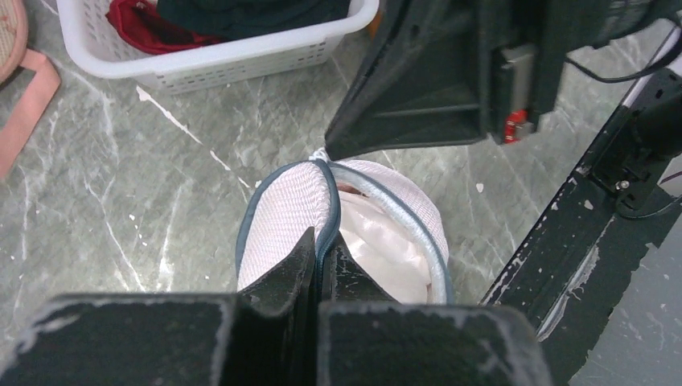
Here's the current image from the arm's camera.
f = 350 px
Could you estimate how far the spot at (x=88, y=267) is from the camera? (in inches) About 13.0 inches.
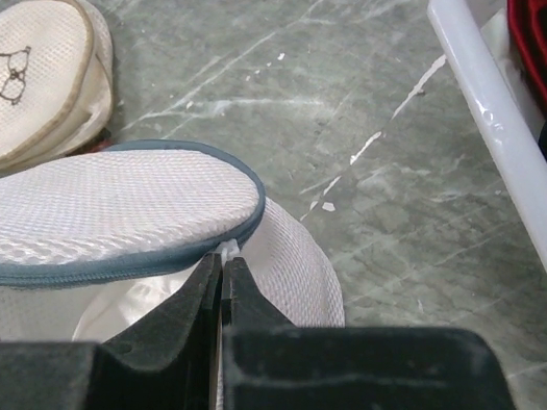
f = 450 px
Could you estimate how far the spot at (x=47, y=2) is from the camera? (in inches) About 15.5 inches.
